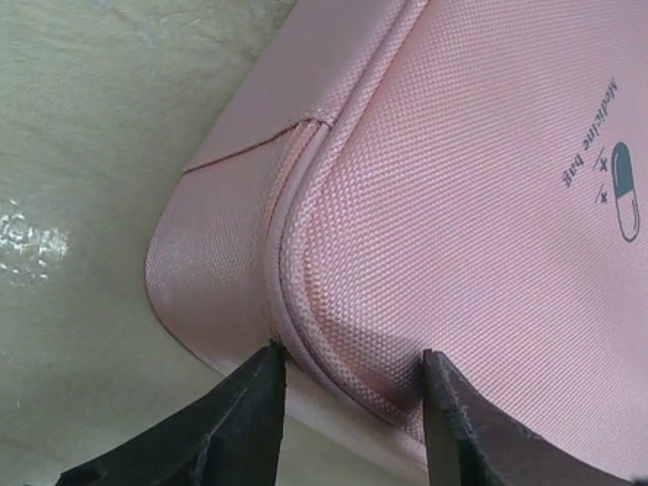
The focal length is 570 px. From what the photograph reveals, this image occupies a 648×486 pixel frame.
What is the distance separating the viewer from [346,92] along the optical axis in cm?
13.3

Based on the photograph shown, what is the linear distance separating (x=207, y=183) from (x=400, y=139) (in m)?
0.06

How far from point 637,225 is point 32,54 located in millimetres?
220

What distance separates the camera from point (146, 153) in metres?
0.20

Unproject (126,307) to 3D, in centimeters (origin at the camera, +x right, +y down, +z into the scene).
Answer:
(-6.5, 2.1, 19.4)

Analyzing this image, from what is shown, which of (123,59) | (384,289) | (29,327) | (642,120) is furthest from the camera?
(642,120)

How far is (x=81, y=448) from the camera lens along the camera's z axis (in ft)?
0.60

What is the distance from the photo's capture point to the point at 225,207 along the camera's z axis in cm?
14.8

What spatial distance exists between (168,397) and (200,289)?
2.39 inches

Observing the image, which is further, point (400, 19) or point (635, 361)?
point (635, 361)

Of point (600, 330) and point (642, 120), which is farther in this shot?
point (642, 120)

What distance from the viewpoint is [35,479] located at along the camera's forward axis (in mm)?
174

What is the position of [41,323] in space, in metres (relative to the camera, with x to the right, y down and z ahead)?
(-0.084, 0.024, 0.179)

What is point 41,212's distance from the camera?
18.1 cm

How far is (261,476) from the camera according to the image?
11.2 centimetres

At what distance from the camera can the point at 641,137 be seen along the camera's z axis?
0.22 m

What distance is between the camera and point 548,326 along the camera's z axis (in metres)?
0.17

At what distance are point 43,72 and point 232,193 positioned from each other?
83 mm

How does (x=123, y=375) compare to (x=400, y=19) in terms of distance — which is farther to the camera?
(x=123, y=375)

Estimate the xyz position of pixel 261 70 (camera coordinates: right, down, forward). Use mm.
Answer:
(-21, -59, 201)

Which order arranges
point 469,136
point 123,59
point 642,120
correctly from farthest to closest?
point 642,120
point 123,59
point 469,136

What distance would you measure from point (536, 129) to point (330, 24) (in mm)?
70

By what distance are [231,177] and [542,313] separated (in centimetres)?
10.1
